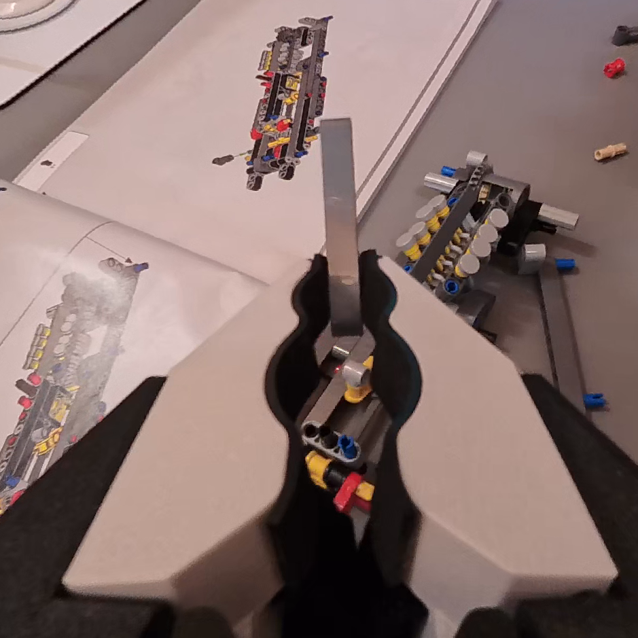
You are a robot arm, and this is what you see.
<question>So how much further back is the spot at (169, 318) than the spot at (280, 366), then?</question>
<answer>The spot at (169, 318) is farther by 0.138 metres.</answer>
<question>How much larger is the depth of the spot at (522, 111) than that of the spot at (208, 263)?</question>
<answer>The spot at (522, 111) is 0.044 metres farther back.</answer>
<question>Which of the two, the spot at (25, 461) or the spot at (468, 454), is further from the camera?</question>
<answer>The spot at (25, 461).</answer>
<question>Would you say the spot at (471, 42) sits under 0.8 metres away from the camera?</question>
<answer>Yes</answer>
